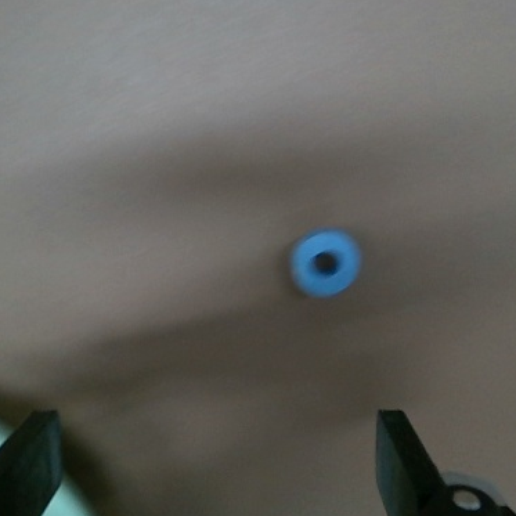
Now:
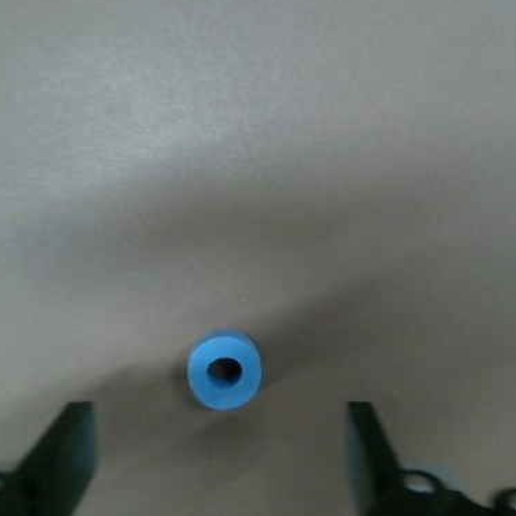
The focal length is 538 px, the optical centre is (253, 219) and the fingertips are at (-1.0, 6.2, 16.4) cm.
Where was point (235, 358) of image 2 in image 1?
[336, 253]
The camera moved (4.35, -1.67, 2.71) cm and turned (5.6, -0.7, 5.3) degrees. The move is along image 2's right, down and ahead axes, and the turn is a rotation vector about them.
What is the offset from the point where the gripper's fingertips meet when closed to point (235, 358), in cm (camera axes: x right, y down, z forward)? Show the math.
In image 1: (336, 253)
Lens distortion: small
Without the rotation = (336, 253) rotated by (-5.6, 0.7, -5.3) degrees = (349, 298)
Disparity in x = 349 - 235 = 114 px
Pixels from centre = 349 - 253 = 96 px
Depth = (focal length * move right - pixels from centre * move ahead) / disparity = (538 * 4.35 - 96 * 2.71) / 114 = (2340.3 - 260.16) / 114 = 2080.14 / 114 = 18.2 cm
Right of the camera = (x - centre x) * depth / focal length = (235 - 253) * 18.2 / 538 = -0.6 cm
Down from the camera = (y - centre y) * depth / focal length = (358 - 219) * 18.2 / 538 = 4.7 cm
From the fingertips = (right, down, depth) - fingertips = (-0.6, 4.7, 18.2) - (-1.0, 6.2, 16.4) = (0.4, -1.5, 1.8) cm
Would closing now pinch that exact spot? no
